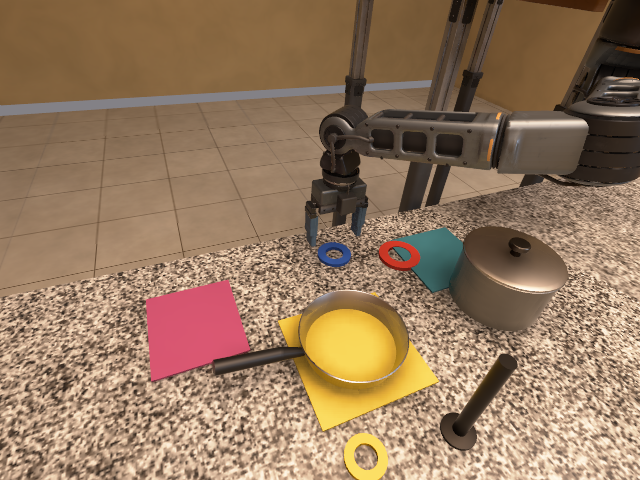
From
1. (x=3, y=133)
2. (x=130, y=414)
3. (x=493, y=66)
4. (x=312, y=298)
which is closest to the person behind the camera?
(x=130, y=414)

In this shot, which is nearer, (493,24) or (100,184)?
(493,24)

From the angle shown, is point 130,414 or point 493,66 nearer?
point 130,414

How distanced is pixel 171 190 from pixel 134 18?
85.68 inches

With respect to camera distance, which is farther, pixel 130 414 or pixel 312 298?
pixel 312 298

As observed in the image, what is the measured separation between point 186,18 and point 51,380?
156.21 inches

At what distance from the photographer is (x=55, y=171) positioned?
8.104 feet

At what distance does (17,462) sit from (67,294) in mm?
288

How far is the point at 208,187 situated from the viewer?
7.978 ft

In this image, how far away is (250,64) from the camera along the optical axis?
4001mm

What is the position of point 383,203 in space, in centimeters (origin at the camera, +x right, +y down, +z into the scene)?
(43.8, -25.2, 241.2)

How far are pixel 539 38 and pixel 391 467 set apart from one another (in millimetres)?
4636

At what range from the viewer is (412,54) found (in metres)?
4.730

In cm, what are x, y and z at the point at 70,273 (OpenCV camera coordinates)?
(-123.5, 16.6, 173.1)

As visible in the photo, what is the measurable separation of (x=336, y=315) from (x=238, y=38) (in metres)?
4.028

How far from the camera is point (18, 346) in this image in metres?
0.559

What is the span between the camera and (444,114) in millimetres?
527

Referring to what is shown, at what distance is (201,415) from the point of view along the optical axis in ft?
1.621

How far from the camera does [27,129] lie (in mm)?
2970

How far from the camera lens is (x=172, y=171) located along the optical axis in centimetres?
257.2

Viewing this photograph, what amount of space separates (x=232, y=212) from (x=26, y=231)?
1.124 metres

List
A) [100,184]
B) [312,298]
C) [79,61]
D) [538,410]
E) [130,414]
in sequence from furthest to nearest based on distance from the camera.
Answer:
[79,61]
[100,184]
[312,298]
[538,410]
[130,414]

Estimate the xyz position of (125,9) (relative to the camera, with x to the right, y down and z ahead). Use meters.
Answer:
(-1.827, -2.165, 3.284)
